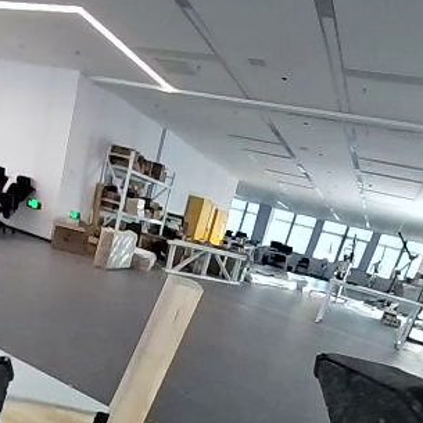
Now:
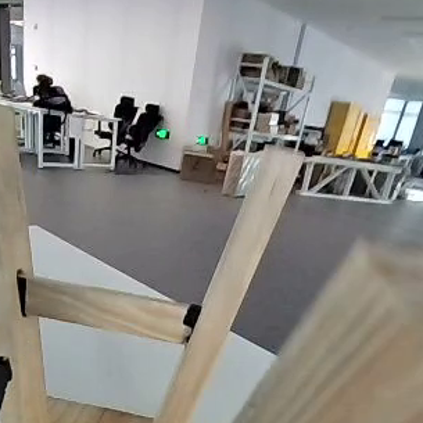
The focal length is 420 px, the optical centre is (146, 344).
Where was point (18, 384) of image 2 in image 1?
out of view
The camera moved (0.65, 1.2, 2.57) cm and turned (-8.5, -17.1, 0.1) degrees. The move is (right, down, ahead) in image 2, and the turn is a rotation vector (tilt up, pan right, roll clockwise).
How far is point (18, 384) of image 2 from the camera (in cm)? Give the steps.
Same point in image 1: out of view, so can't triangulate
Estimated depth ~ 26.0 cm
